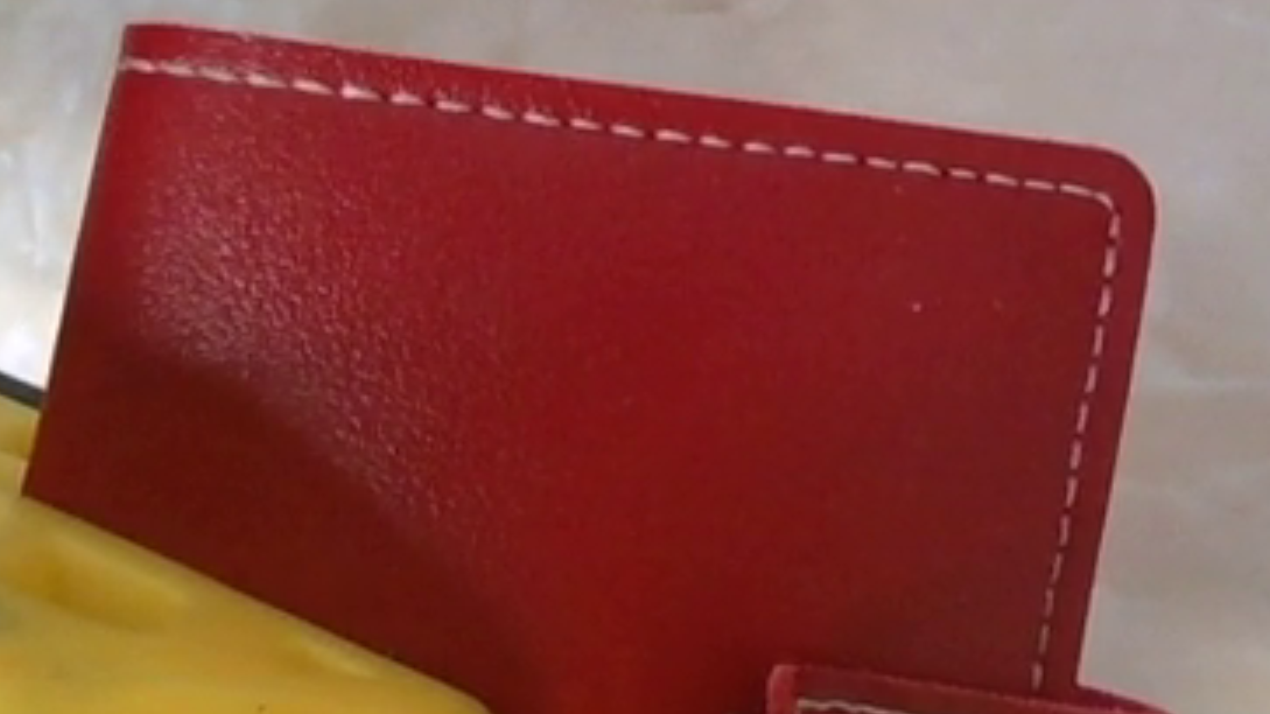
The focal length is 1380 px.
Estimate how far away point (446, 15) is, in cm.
23.3
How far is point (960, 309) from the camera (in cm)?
9.5
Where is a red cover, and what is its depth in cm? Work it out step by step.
Location: (617, 404)
Endpoints: (51, 383), (1099, 523)
Size in pixels = √((1099 − 51)² + (523 − 383)²) = 1057 px
Actual size ≈ 7.4 cm
Depth = focal length × actual size / size in pixels = 1380 × 7.4 / 1057 = 9.7 cm
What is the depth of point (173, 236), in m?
0.096
